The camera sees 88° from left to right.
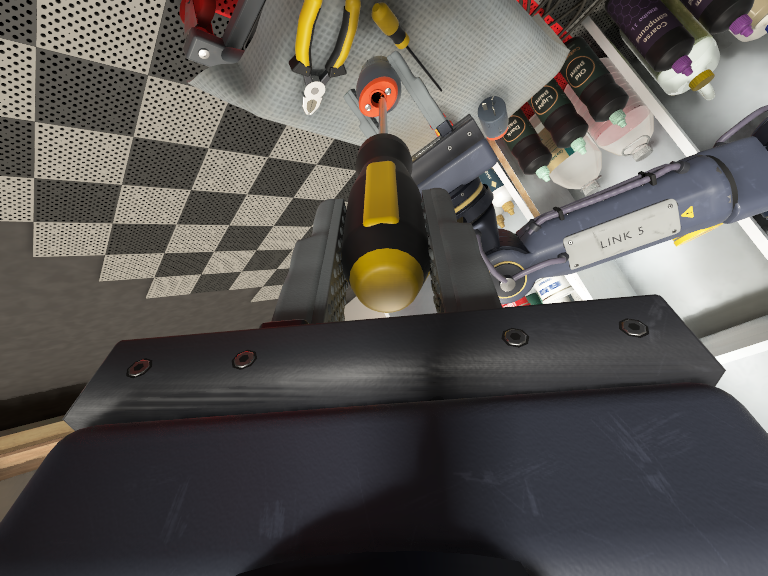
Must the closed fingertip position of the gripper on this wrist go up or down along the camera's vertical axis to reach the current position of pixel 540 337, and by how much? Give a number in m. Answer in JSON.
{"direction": "down", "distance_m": 0.038}

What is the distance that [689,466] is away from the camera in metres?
0.050

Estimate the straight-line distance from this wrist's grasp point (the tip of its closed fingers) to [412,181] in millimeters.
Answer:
18

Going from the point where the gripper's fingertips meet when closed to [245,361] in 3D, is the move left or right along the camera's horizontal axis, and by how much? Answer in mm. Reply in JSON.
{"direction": "left", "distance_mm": 26}

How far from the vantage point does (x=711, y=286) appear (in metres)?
1.206

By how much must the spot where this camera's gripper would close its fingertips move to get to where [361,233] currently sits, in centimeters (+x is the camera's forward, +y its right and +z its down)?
(-3.5, -0.8, 1.2)

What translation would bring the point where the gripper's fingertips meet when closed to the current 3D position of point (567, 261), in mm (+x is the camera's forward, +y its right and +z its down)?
(234, 183, 3)

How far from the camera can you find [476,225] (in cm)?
38.5

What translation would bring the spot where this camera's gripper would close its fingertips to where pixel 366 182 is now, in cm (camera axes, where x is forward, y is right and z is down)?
(-0.9, -0.7, -1.1)

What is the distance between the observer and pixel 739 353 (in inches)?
34.53

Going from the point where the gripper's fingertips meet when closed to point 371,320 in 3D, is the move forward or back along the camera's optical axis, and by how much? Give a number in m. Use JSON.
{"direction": "back", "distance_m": 0.082}

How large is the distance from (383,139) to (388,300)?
0.342 feet

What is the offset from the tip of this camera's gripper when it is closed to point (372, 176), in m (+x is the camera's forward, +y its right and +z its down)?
(-0.008, -0.005, -0.014)

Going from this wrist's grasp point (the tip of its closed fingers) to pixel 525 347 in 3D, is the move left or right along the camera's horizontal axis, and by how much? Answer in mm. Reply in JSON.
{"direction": "right", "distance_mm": 24}

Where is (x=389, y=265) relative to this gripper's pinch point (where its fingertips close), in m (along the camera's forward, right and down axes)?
(-0.043, 0.001, 0.023)

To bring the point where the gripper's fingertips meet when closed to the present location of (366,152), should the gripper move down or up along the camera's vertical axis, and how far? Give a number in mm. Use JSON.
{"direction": "up", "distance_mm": 36}

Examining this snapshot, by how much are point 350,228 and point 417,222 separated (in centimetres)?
2.3

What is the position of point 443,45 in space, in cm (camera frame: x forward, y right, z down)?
(46.6, 7.0, -28.7)

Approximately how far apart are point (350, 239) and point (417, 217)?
0.025 m

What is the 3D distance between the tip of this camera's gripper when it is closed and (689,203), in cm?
34.8
